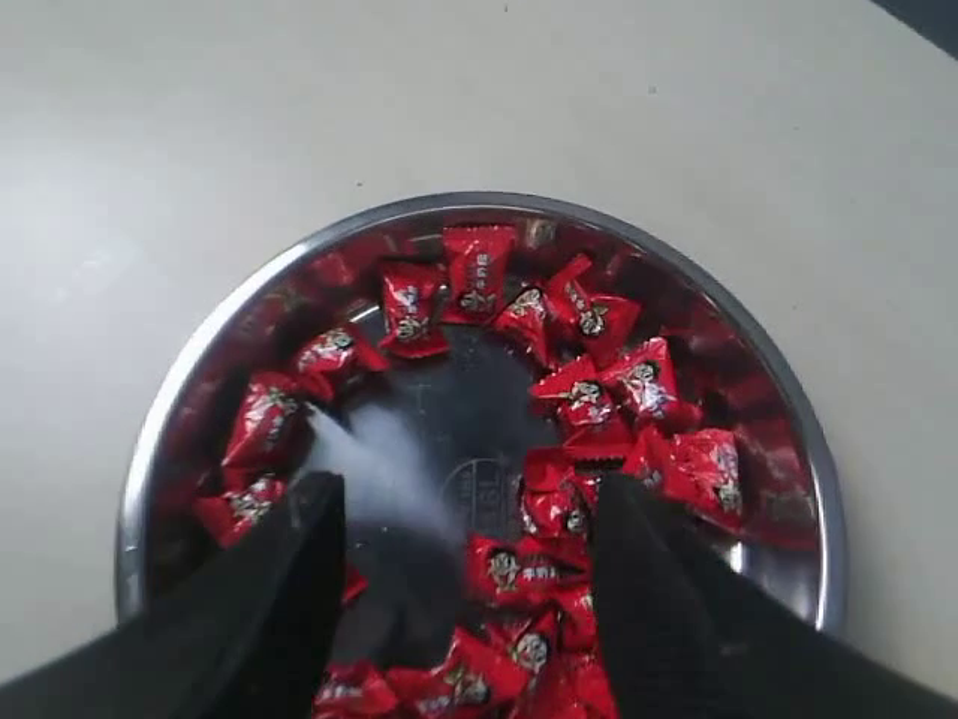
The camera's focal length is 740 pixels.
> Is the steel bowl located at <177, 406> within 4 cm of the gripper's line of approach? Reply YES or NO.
NO.
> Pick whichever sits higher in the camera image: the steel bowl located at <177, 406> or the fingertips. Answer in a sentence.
In the camera image, the steel bowl located at <177, 406> appears higher than the fingertips.
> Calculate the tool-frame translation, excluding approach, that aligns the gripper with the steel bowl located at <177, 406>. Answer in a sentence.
It's 9.7 cm left and 3.9 cm down in the gripper's frame.
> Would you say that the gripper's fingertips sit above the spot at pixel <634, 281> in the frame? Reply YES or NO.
NO.
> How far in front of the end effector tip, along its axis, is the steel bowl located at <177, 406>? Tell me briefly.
About 12.1 cm along the axis.
